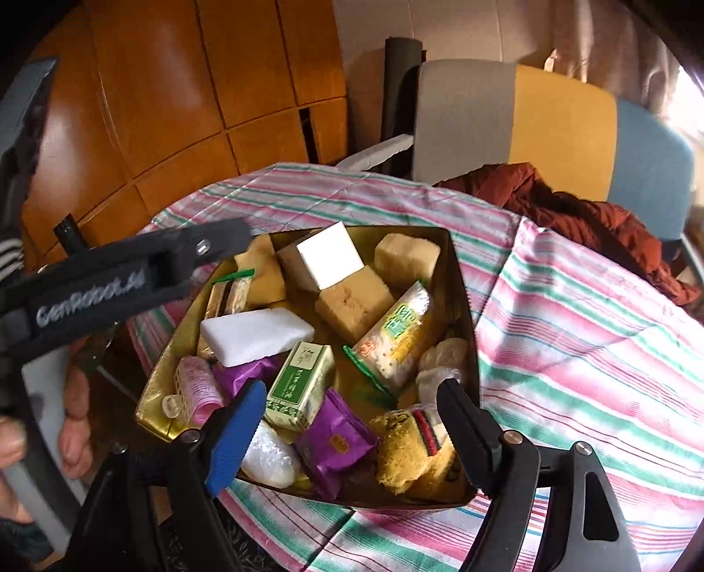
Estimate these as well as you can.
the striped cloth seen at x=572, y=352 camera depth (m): 0.211
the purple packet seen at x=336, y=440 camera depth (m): 0.154
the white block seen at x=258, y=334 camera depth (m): 0.223
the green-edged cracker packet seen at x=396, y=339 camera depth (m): 0.220
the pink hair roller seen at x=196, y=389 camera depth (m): 0.203
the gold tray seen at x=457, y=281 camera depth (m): 0.239
